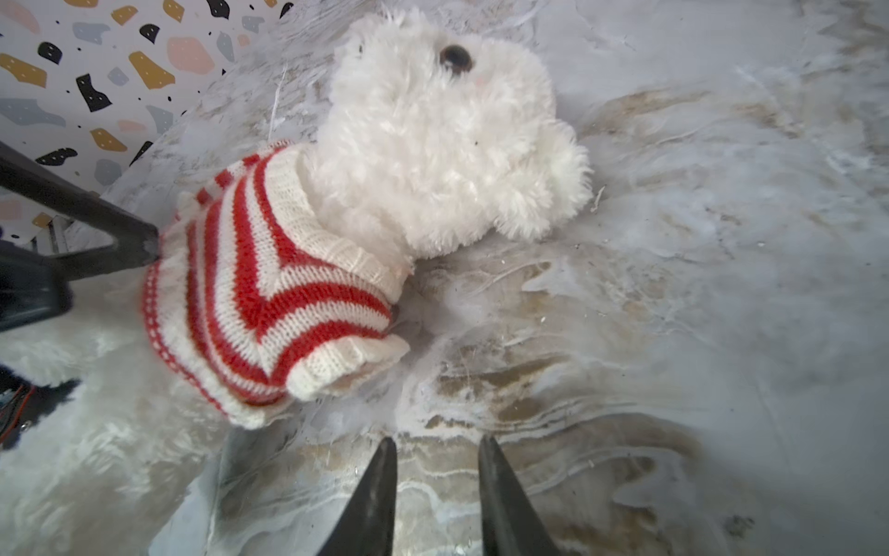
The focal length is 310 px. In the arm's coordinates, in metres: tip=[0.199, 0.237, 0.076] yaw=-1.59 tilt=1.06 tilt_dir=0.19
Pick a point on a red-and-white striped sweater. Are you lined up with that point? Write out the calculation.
Red-and-white striped sweater: at (269, 288)
Spot straight below the gripper: (481, 463)
Gap right in the picture ≈ -0.055 m
Gap up in the picture ≈ 0.050 m
Picture right, in the arm's axes = (cos(yaw), sin(yaw)) = (cos(-1.59), sin(-1.59)) = (-0.019, -1.000)
Picture up, in the arm's axes = (-sin(yaw), cos(yaw)) = (1.000, -0.019)
Move = gap right × picture right + gap up × picture up = -0.055 × (-0.019, -1.000) + 0.050 × (1.000, -0.019) = (0.051, 0.054) m
Goal = tip + move = (0.199, 0.237) + (0.051, 0.054) = (0.250, 0.291) m
Length of the move = √(0.051² + 0.054²) = 0.074 m
Lined up (within 0.02 m)? 0.074 ≥ 0.02, so no
